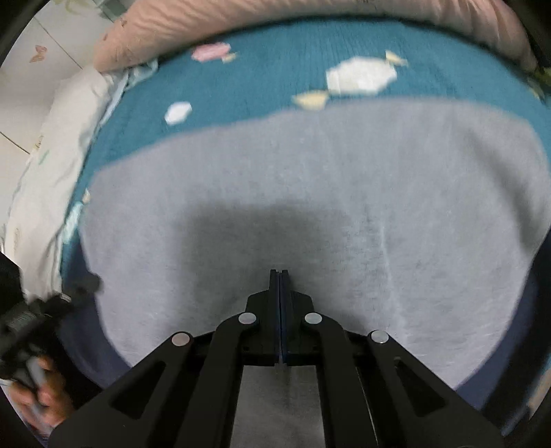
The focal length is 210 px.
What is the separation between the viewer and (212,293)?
152 millimetres

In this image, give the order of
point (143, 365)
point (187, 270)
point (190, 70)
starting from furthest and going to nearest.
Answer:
1. point (190, 70)
2. point (187, 270)
3. point (143, 365)

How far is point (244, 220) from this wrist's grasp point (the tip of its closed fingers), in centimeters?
5.8

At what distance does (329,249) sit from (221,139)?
0.475 feet

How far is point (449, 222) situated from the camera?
0.382 feet

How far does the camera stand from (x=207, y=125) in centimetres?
22.1

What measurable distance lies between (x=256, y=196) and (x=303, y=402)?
16.2cm

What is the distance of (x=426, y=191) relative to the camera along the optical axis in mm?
128

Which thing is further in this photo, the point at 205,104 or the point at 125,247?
the point at 205,104

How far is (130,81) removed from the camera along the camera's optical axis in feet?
1.157

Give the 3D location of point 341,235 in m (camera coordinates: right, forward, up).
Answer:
(0.045, 0.140, -0.006)

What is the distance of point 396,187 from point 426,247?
48mm

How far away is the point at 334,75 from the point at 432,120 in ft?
0.397

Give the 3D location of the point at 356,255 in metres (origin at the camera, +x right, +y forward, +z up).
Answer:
(0.055, 0.133, -0.019)

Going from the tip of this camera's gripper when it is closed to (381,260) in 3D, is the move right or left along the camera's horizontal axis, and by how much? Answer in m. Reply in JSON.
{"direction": "right", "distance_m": 0.069}

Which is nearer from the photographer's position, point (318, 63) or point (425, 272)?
point (425, 272)

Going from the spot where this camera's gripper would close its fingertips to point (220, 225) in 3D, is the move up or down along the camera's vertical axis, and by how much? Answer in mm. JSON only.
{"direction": "up", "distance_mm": 37}

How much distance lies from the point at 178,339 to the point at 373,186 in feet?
0.491

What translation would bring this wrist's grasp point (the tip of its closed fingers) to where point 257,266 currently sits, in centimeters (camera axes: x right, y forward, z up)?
(-1.3, 2.0, 0.8)

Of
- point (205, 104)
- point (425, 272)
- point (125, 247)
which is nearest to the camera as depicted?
point (425, 272)

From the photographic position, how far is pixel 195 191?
18.3 centimetres

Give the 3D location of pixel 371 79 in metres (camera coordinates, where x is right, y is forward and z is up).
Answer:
(0.109, 0.178, 0.165)

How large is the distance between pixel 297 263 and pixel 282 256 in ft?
0.037

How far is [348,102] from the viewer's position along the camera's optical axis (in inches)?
6.64

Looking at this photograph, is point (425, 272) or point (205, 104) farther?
point (205, 104)

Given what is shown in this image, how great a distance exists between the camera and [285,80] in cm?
21.0

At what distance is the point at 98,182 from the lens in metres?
0.262
